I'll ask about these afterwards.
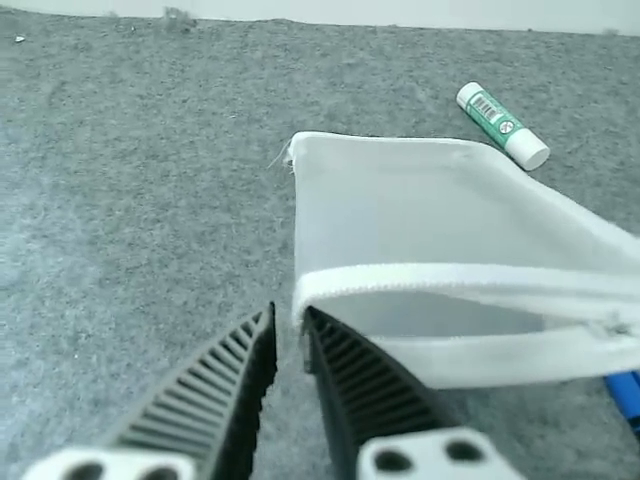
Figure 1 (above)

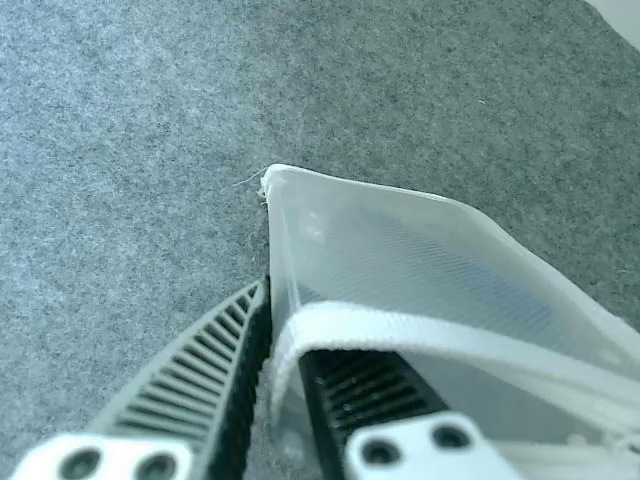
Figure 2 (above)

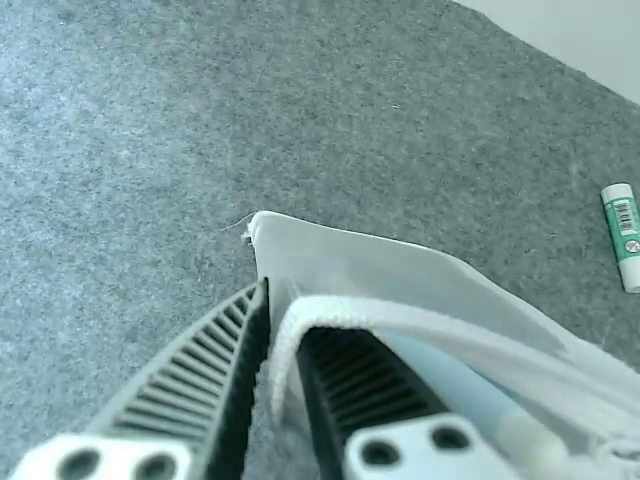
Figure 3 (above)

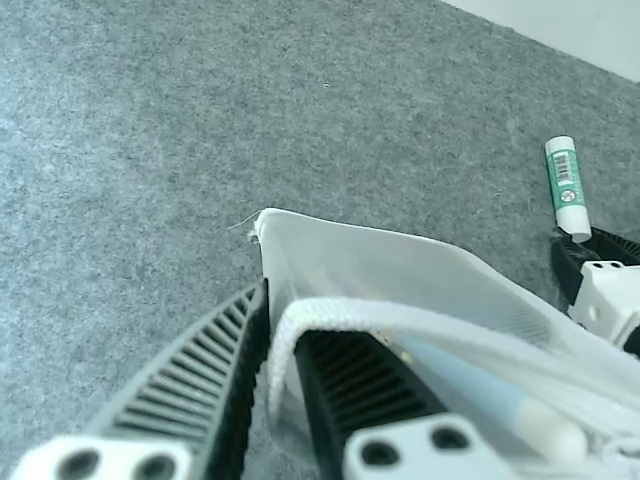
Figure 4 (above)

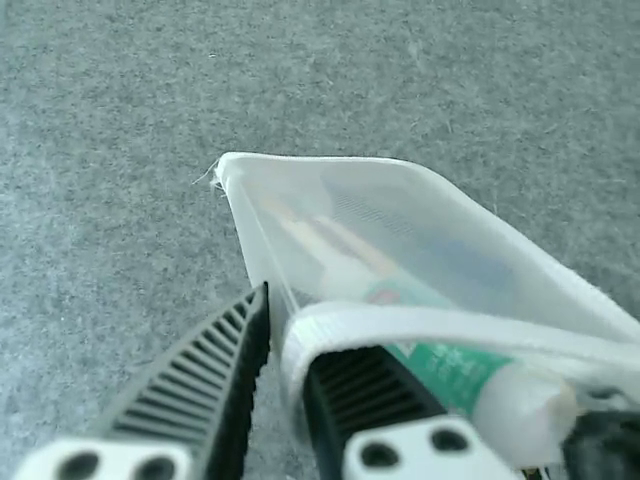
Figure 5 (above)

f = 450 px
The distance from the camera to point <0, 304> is 28 cm.
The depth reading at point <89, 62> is 35 cm.
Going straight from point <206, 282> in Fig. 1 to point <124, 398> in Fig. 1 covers 8 cm.
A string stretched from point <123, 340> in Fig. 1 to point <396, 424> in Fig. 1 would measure 22 cm.
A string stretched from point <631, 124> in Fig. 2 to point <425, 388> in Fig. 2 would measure 41 cm.
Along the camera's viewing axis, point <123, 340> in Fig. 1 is 26 cm out.
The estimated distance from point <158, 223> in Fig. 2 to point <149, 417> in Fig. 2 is 23 cm.
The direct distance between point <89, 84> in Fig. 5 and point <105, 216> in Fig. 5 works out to 11 cm.
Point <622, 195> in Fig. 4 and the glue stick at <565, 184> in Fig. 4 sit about 6 cm from each other.
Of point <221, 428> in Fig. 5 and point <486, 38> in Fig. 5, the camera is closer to point <221, 428> in Fig. 5.
